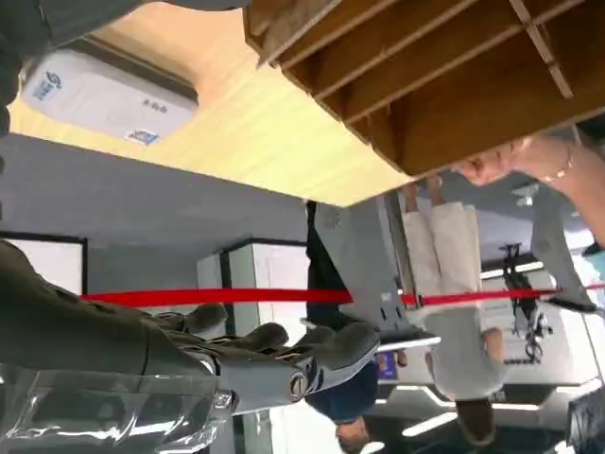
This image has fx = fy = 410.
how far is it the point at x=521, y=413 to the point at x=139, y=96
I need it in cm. distance from the point at x=521, y=413 to the point at x=139, y=96 is roughly 771 cm
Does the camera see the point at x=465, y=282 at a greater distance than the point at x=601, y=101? yes
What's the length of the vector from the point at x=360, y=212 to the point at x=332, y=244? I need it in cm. The point at x=360, y=212 and the point at x=332, y=244 are 17 cm apart.
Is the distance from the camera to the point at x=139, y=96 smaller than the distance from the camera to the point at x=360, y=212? yes
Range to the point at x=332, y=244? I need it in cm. The camera is separated from the point at x=332, y=244 by 168 cm.
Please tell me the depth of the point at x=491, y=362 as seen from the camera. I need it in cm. Looking through the camera, the point at x=491, y=362 is about 232 cm away.
